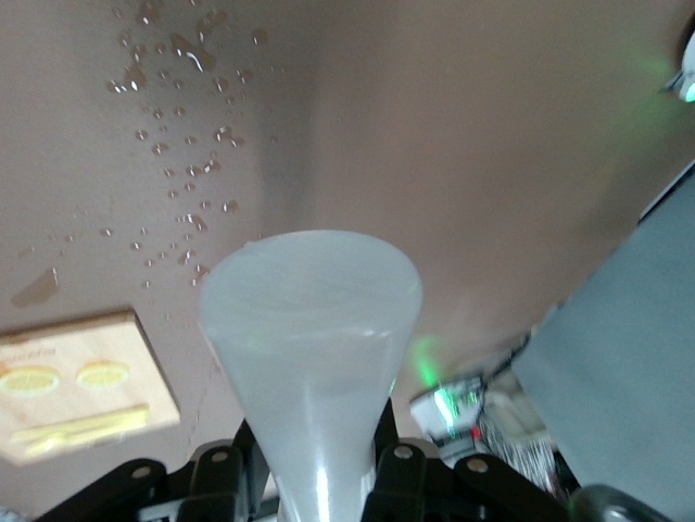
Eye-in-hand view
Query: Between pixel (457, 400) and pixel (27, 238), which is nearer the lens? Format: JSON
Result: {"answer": "pixel (27, 238)"}
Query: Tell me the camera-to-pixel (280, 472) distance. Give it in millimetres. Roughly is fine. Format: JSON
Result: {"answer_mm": 129}
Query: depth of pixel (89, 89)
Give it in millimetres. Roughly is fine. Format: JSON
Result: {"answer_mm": 284}
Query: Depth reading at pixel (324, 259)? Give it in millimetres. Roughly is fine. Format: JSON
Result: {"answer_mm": 136}
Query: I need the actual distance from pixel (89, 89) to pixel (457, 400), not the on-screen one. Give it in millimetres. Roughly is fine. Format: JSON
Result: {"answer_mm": 1110}
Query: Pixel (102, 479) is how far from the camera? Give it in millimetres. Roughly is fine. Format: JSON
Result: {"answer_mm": 105}
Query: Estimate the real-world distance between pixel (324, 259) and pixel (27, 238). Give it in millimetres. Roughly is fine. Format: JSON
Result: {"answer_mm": 351}
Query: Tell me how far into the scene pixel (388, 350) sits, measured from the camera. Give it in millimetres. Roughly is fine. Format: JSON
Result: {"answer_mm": 130}
